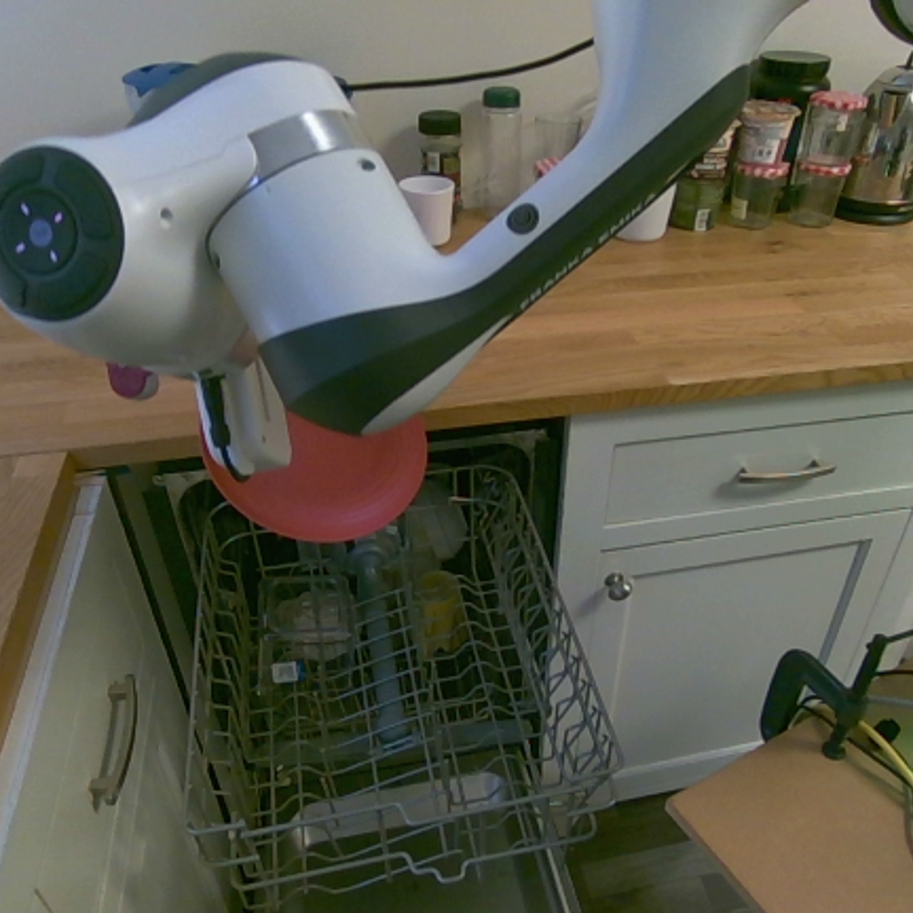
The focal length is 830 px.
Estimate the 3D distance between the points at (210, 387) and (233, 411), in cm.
2.3
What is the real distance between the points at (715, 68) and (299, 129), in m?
0.182
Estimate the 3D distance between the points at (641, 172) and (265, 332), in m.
0.184
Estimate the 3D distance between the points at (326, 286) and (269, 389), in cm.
21.6
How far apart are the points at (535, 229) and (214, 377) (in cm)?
23.5
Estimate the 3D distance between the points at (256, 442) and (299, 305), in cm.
17.9
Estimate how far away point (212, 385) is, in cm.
50.6
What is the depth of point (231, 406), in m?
0.523
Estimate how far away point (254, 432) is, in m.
0.529
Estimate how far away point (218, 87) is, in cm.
37.0
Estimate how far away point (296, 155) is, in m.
0.369
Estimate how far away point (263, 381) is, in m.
0.559
